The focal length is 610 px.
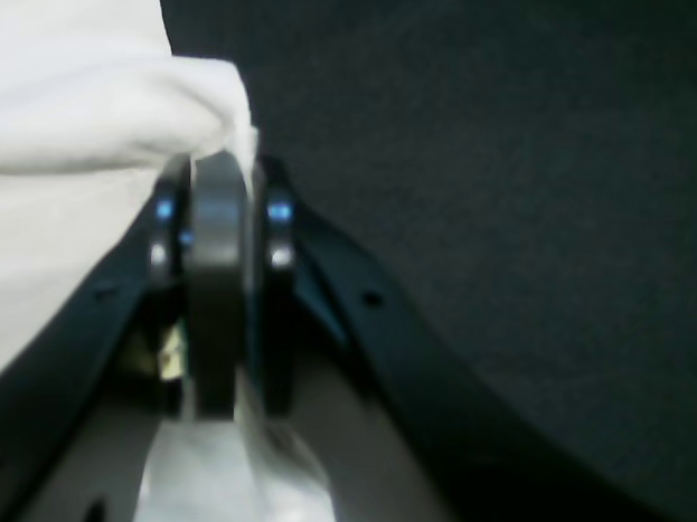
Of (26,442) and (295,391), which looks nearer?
(26,442)

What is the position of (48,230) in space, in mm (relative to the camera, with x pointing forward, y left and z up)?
(164, 86, 9)

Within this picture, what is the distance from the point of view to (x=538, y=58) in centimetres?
21.9

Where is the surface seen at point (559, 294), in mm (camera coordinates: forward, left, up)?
(222, -68, -11)

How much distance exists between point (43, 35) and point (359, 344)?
16.2 cm

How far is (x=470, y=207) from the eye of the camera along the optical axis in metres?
0.217

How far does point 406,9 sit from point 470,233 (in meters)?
0.079

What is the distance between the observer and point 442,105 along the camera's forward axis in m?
0.215

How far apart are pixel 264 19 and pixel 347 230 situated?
0.255ft

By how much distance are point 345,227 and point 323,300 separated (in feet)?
0.418

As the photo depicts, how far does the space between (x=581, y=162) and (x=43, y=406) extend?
199 mm

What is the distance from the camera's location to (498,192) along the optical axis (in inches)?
8.59

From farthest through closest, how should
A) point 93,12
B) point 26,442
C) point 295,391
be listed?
1. point 93,12
2. point 295,391
3. point 26,442

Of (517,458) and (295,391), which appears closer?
(517,458)

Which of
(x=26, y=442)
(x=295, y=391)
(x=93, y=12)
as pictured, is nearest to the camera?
(x=26, y=442)

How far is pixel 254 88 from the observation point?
207mm

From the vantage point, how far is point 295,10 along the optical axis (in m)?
0.208

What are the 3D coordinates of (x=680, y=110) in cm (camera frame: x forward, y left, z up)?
(22.5, -10.8, 5.0)

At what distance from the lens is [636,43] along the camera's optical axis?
223mm

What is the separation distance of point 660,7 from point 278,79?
12.9 centimetres

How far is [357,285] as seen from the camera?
0.286 ft

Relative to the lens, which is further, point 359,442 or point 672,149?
point 672,149

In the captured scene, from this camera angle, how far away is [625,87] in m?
0.223
